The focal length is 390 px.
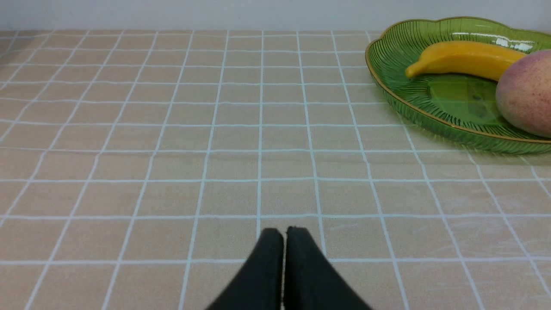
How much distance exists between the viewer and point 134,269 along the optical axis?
10.58 inches

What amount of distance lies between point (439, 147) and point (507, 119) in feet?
0.26

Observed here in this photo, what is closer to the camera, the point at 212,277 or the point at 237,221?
the point at 212,277

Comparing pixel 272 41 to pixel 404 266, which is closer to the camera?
pixel 404 266

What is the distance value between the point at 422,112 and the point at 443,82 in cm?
12.6

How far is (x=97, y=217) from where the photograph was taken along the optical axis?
30.2cm

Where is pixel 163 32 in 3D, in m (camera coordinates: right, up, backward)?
(-0.162, 0.181, -0.555)

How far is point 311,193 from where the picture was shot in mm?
325

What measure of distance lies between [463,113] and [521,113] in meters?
0.06

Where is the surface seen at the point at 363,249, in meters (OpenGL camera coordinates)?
(0.063, -0.065, -0.284)

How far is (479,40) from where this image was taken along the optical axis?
0.48 meters

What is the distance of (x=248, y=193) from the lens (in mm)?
323

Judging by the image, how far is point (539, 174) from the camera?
1.128ft

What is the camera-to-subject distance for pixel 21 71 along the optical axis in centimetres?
47.1

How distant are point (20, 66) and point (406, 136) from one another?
1.510ft

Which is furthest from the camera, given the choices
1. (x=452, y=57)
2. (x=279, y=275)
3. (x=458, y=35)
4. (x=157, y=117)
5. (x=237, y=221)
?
(x=458, y=35)

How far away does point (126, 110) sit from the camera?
0.41 m

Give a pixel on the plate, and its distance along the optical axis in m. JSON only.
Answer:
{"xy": [400, 56], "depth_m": 0.468}
